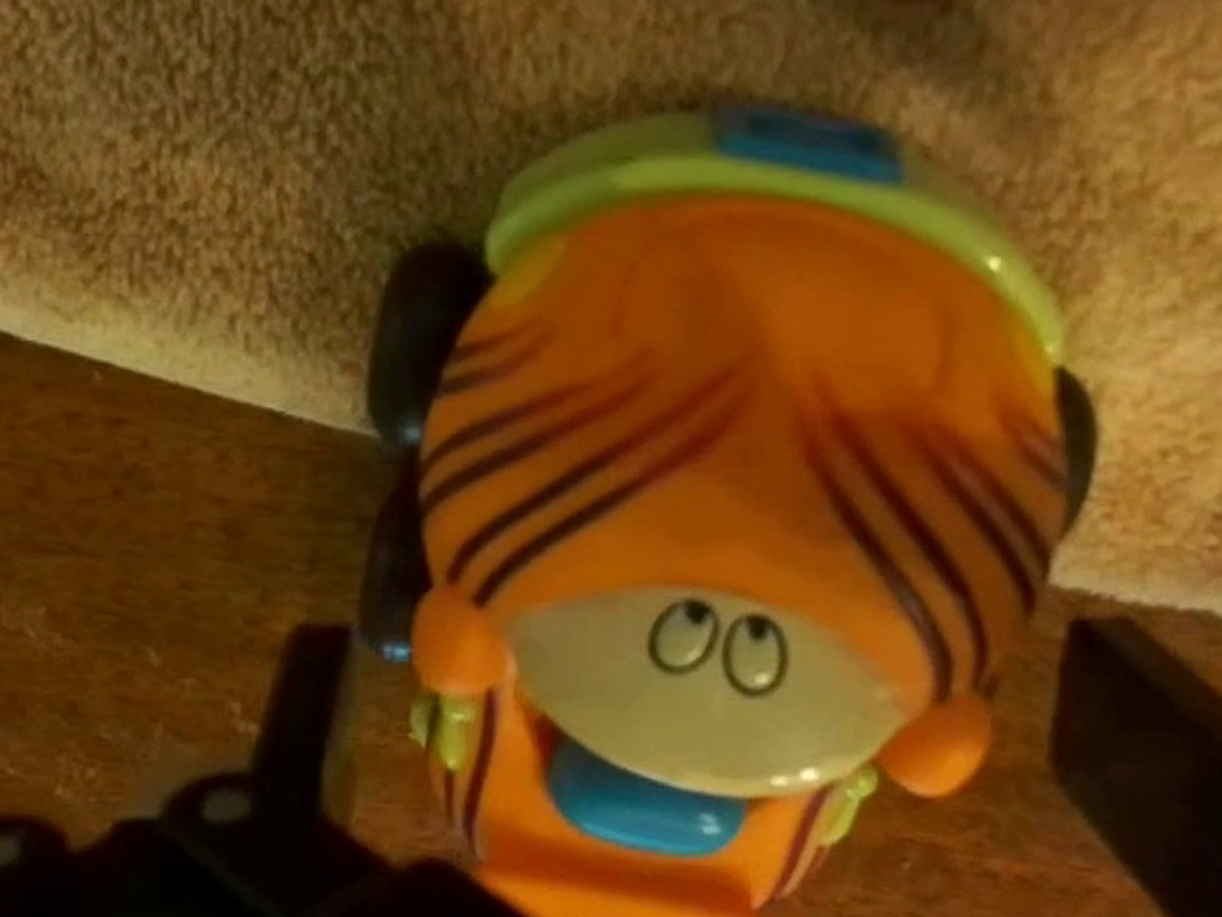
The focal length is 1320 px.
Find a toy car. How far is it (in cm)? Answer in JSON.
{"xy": [731, 408], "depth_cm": 14.5}
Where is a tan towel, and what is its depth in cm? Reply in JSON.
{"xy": [61, 79], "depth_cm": 18.4}
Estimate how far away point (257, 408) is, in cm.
22.0
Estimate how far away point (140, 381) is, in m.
0.220
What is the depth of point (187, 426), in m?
0.224
